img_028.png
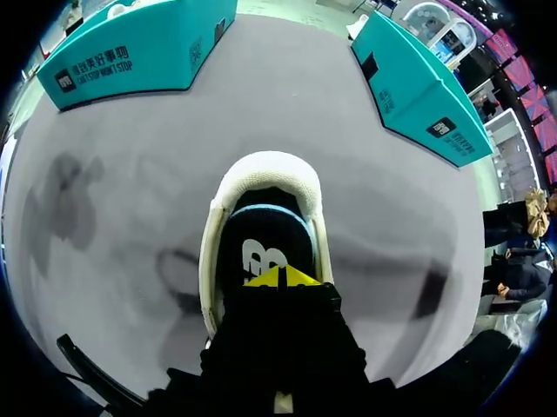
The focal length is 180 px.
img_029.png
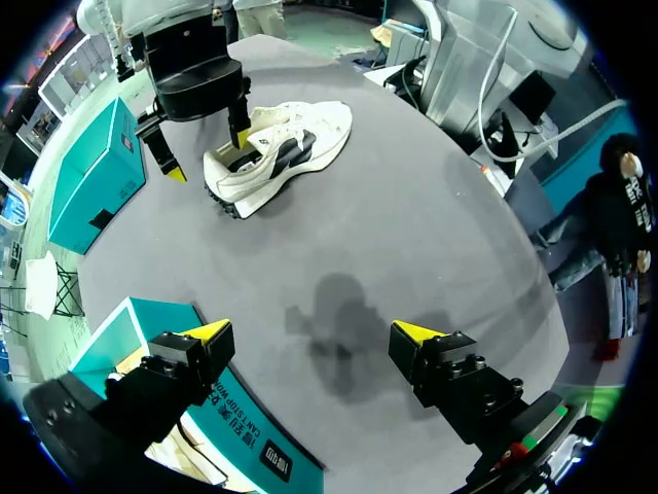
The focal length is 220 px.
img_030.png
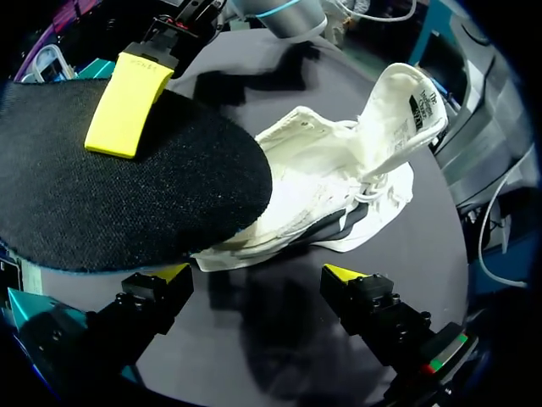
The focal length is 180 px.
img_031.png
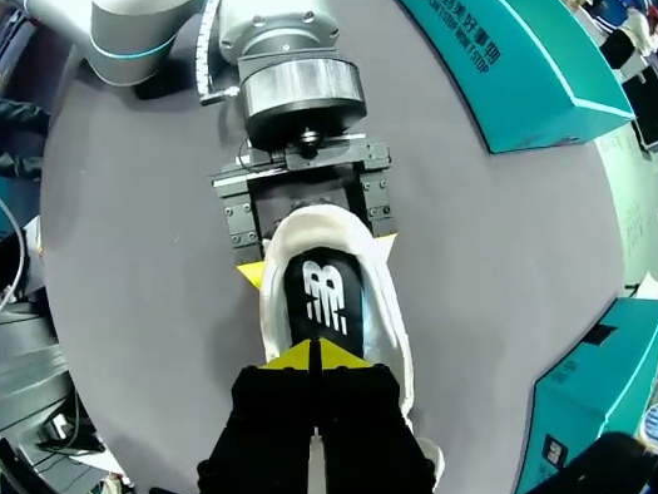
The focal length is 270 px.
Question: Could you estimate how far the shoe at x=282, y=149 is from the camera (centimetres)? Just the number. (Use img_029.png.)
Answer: 28.4

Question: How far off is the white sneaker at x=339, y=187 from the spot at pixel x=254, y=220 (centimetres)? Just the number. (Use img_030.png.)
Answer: 5.6

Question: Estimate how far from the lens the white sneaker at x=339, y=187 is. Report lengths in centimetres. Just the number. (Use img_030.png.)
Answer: 10.0

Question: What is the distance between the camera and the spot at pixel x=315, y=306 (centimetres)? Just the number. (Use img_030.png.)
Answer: 16.5

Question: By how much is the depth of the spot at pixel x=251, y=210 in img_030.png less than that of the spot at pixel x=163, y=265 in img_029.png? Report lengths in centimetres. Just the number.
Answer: 23.7

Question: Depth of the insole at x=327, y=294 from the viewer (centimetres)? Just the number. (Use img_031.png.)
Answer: 19.7

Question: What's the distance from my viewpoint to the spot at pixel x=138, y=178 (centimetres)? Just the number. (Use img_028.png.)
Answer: 16.0

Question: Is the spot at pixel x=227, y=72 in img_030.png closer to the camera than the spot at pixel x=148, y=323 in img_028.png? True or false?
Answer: false

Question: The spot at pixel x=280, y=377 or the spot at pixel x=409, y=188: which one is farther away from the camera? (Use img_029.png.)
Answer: spot at pixel x=409, y=188

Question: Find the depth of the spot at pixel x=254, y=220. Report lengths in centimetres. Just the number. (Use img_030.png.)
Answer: 7.8

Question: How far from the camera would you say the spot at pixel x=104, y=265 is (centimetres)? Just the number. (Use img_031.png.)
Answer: 22.2

